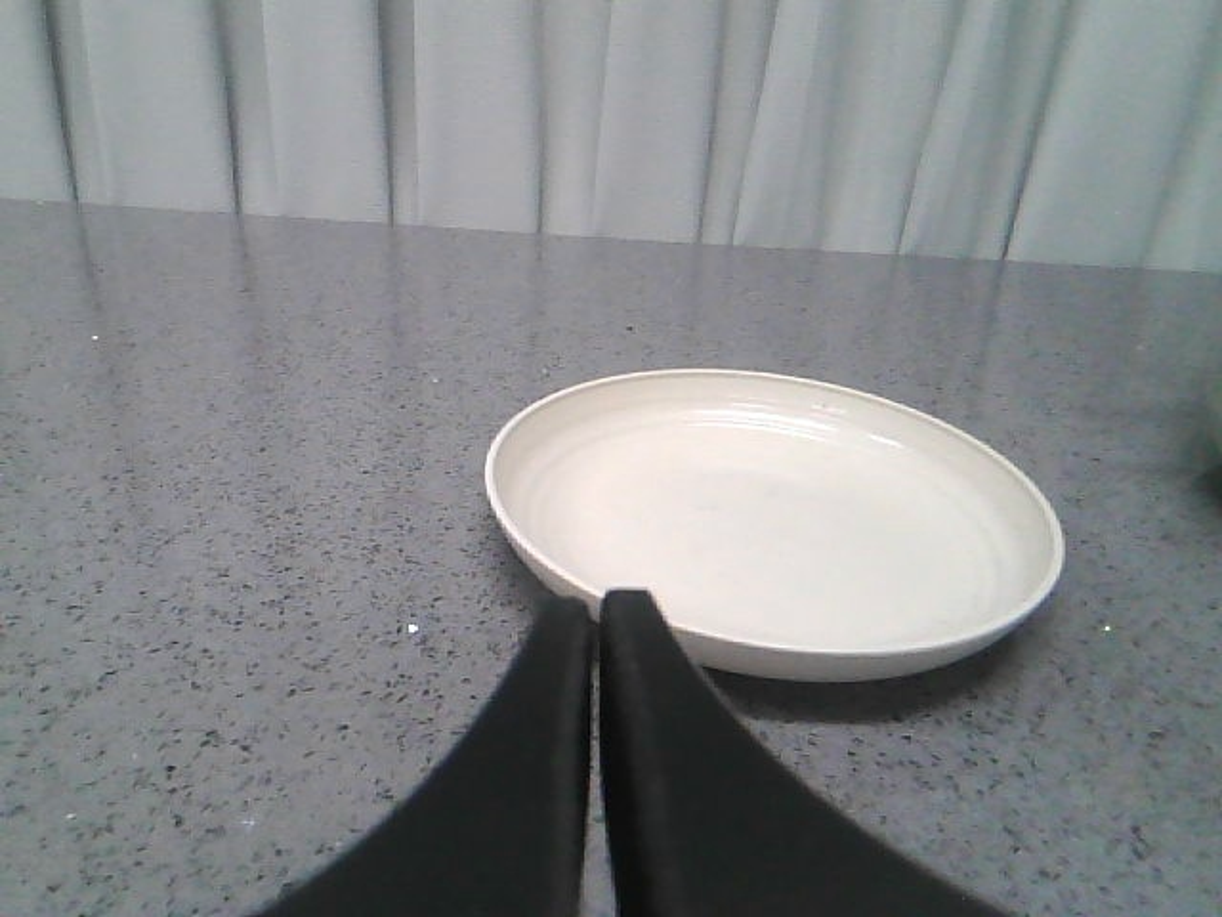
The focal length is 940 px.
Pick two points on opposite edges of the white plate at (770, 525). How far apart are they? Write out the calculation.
Actual size ≈ 18.3 cm
Endpoints: (487, 485), (1059, 566)
Size in the image = √((1059 - 487)² + (566 - 485)²) = 578 px
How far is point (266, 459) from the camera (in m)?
0.39
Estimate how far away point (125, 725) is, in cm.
25.2
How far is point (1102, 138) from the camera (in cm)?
71.4
